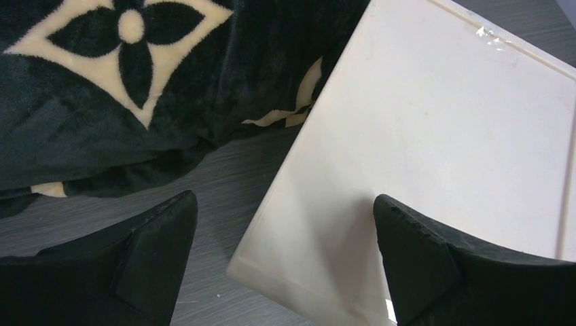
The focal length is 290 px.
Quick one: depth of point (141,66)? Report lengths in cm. Maybe 23.1 centimetres.
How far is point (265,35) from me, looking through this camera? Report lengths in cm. Around 25.0 centimetres.
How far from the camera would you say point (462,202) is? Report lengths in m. 0.162 metres, roughly.
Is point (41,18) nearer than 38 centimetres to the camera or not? Yes
